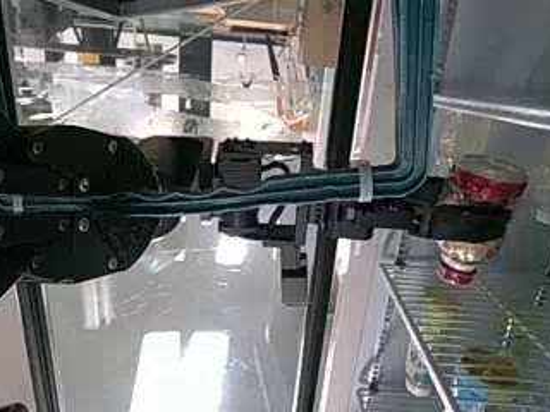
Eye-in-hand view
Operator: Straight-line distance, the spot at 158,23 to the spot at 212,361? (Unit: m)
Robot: 0.643m
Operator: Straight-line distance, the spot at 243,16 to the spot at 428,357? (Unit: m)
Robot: 0.558m
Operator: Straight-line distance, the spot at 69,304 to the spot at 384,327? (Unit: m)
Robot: 0.603m
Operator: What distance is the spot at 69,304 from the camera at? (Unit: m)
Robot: Its depth is about 0.715m.
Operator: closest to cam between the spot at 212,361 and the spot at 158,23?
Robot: the spot at 158,23
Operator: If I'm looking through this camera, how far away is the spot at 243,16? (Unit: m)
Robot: It's roughly 0.598m from the lens.
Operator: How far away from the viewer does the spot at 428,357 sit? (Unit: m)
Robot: I'd estimate 0.417m.
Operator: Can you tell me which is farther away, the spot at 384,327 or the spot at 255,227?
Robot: the spot at 384,327
